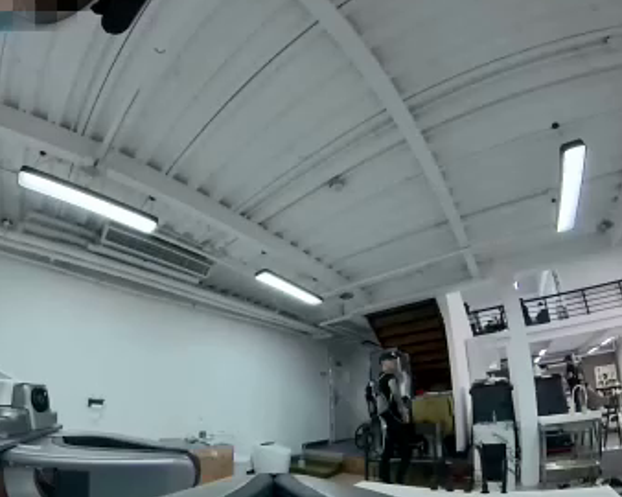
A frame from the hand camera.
Prompt: What depth would a depth sensor at the camera report for the spot at (190,332)? Give it in cm. Digits only.
Response: 343

Prompt: What depth would a depth sensor at the camera report for the spot at (341,354)? Give it in cm. Digits only.
Response: 577

Prompt: What depth would a depth sensor at the camera report for the spot at (365,227)? Give it in cm. Digits only.
Response: 302

Prompt: What depth would a depth sensor at the camera report for the spot at (462,161)? Give it in cm. Digits only.
Response: 224

Prompt: What depth would a depth sensor at the camera report for the spot at (299,407)? Give it in cm. Digits only.
Response: 443

Prompt: What depth would a depth sensor at the camera report for the spot at (380,115)? Give it in cm. Digits only.
Response: 193

Prompt: distance from camera to the spot at (240,359)? Give it in cm. Digits only.
Response: 390

Prompt: Give me the direct distance from the spot at (299,407) to the spot at (240,359). Give it in cm. Digits only.
Response: 156

